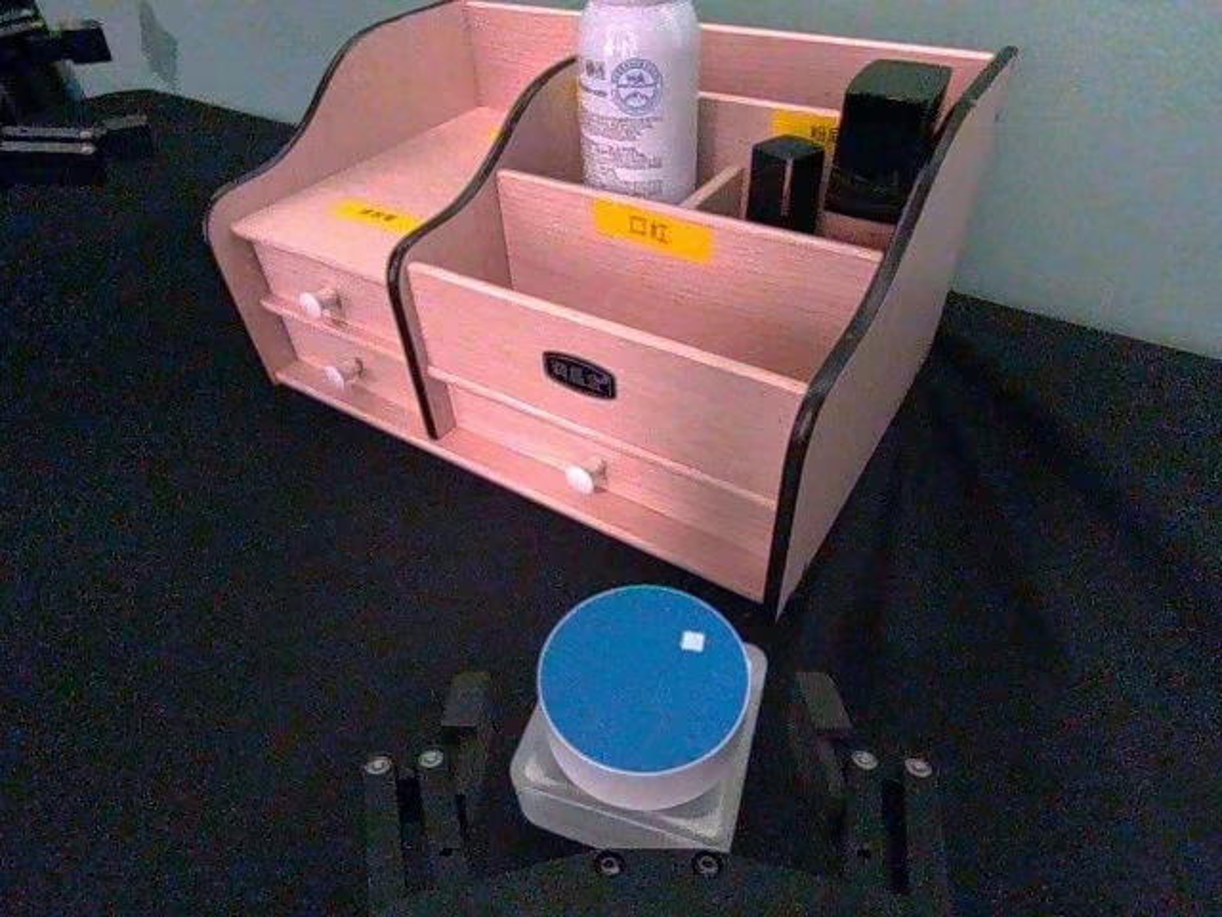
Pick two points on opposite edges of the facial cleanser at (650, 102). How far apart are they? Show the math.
Real size ≈ 4.3 cm
Endpoints: (579, 102), (697, 102)
Apparent size = 697 - 579 = 118 px
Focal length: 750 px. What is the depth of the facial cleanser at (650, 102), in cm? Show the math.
Distance = focal length · real size / apparent size = 750 · 4.3 / 118 = 27.3 cm
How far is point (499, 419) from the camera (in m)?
0.315
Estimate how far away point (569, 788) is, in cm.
19.0
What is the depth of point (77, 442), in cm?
35.6
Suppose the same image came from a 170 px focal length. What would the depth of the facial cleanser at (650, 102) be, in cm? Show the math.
Distance = focal length · real size / apparent size = 170 · 4.3 / 118 = 6.2 cm
